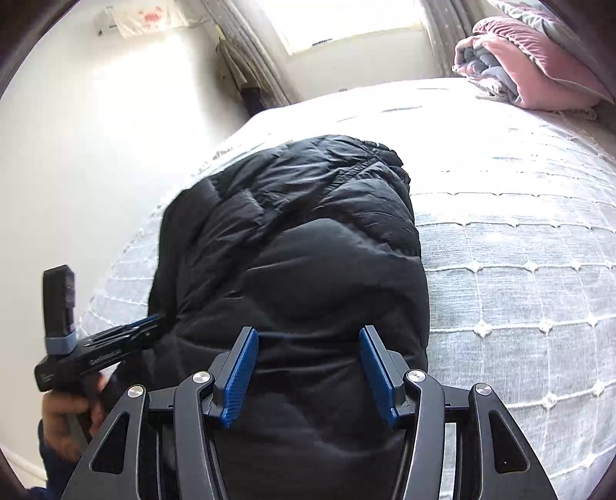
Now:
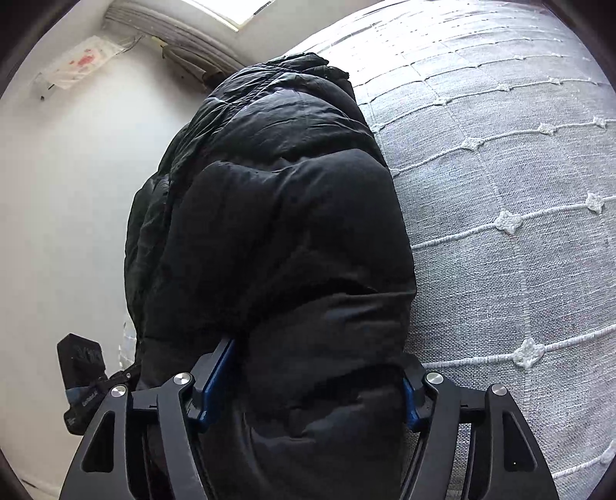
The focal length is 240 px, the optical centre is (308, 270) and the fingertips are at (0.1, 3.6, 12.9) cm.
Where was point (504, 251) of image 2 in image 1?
[475, 347]
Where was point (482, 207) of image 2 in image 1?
[468, 315]
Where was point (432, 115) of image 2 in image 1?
[452, 232]
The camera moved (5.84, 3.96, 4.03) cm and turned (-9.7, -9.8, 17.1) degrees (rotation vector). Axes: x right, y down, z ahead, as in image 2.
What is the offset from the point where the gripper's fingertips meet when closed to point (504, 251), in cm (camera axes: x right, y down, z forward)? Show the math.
Same point in image 1: (475, 347)
Lens distortion: too large to triangulate
Depth by eye ≈ 11.1 cm
Right of the camera ≈ 12.2 cm
Down from the camera ≈ -1.1 cm
Offset = (right, down, depth) - fingertips = (12.2, -1.1, 11.1) - (0.1, 3.6, 12.9) = (12.1, -4.7, -1.8) cm
Would closing now pinch that exact spot? no
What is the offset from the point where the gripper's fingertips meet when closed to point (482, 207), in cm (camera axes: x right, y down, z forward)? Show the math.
Same point in image 1: (468, 315)
Lens distortion: too large to triangulate
Depth by eye ≈ 12.9 cm
Right of the camera ≈ 12.0 cm
Down from the camera ≈ -4.3 cm
Offset = (right, down, depth) - fingertips = (12.0, -4.3, 12.9) - (0.1, 3.6, 12.9) = (11.9, -7.9, 0.0) cm
Would closing now pinch that exact spot? no
